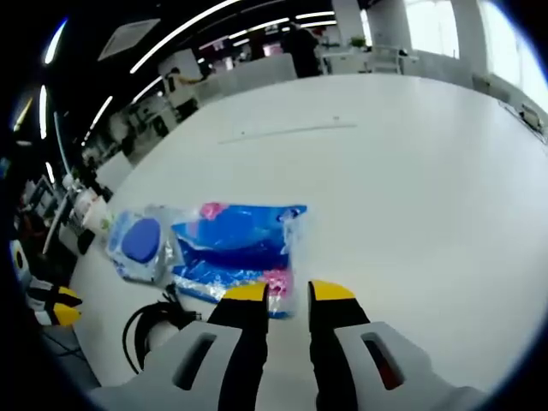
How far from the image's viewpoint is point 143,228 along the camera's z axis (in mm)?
217

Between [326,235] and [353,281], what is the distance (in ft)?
0.161

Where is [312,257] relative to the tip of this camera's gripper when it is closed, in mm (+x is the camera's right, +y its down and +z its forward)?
(14, -8, 18)

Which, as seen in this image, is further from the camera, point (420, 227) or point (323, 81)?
point (323, 81)

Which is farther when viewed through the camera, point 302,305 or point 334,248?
point 334,248

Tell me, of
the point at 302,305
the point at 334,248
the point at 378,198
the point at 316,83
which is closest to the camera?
the point at 302,305

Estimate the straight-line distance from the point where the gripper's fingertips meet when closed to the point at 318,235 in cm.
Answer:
4.4

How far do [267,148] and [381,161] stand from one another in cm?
17.7

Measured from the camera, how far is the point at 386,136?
0.236m

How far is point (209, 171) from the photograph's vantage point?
293mm

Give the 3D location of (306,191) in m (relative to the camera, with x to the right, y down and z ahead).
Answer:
(0.027, -0.010, 0.200)

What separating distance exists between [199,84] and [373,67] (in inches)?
106.86

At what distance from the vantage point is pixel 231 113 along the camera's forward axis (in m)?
0.538

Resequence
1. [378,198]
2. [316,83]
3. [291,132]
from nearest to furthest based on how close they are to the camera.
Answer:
[378,198]
[291,132]
[316,83]

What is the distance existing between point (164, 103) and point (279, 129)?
4.284 meters

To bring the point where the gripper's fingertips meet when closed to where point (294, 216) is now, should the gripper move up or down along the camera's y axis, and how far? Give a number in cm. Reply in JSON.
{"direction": "up", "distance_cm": 4.1}

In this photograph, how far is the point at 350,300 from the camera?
0.254 ft

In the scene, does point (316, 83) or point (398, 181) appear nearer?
point (398, 181)

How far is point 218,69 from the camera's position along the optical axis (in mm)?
2617

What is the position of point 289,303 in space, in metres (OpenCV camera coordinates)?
(0.006, 0.078, 0.122)

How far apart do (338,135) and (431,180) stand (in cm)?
15.9

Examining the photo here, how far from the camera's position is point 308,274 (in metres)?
0.136

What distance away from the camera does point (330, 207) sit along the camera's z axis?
17.6 centimetres

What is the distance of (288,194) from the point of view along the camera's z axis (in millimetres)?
204

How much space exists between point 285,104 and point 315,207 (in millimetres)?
383

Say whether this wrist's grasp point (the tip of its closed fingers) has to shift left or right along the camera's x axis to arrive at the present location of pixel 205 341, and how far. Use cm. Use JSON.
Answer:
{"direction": "left", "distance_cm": 4.1}

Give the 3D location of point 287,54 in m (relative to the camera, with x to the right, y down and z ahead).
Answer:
(0.027, -0.764, 0.722)
